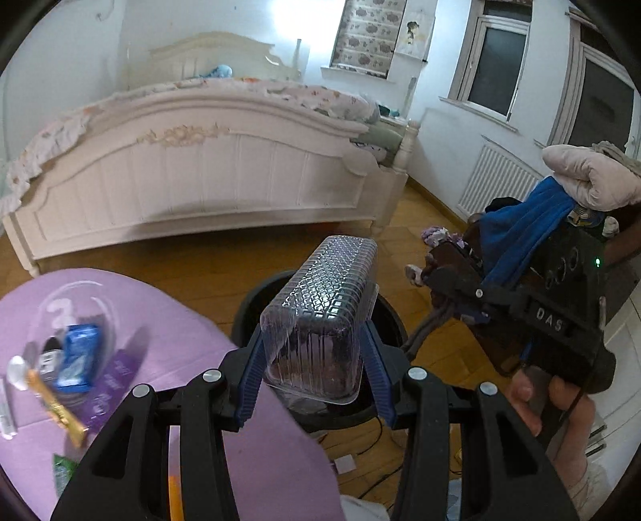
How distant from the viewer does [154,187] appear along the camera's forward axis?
2.356 feet

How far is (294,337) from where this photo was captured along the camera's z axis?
111 millimetres

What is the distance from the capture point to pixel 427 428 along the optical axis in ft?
0.162

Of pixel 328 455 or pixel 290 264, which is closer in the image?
pixel 328 455

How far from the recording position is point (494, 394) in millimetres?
56

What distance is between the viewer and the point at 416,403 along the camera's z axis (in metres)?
0.064

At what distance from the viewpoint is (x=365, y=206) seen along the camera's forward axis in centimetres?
117.0

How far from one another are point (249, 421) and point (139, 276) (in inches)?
39.44

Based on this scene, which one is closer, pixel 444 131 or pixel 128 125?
pixel 128 125

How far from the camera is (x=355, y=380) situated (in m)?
0.118

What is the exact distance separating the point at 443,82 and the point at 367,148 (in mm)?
1561

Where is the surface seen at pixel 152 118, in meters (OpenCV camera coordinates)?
(-0.510, -0.471, 0.542)

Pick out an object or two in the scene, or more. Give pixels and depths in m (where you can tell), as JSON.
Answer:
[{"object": "blue packet", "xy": [78, 357]}, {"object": "purple wrapper", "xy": [116, 377], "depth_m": 0.134}, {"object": "black trash bin", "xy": [248, 305], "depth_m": 0.362}, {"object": "purple table", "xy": [168, 333], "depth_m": 0.192}, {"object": "white bed", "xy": [200, 172], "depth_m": 0.762}, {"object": "clear ribbed plastic container", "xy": [321, 317]}]

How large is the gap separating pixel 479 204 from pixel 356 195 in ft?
3.373

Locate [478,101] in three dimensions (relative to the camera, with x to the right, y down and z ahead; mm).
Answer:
(1389, -1415, 1386)

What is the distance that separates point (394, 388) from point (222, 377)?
0.056 meters

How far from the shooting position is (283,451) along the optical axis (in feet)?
0.469
